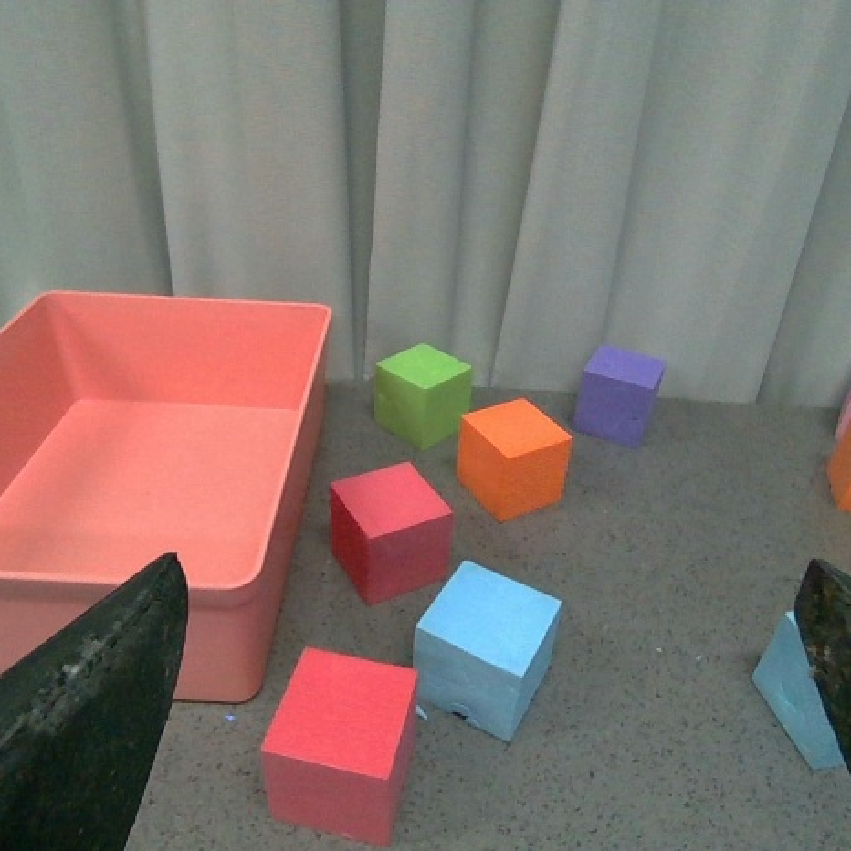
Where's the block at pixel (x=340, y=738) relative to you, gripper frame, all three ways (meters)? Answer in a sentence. Reaching the block at pixel (x=340, y=738) means the fingers travel 0.045 m to the left, 0.208 m down and 0.138 m forward.
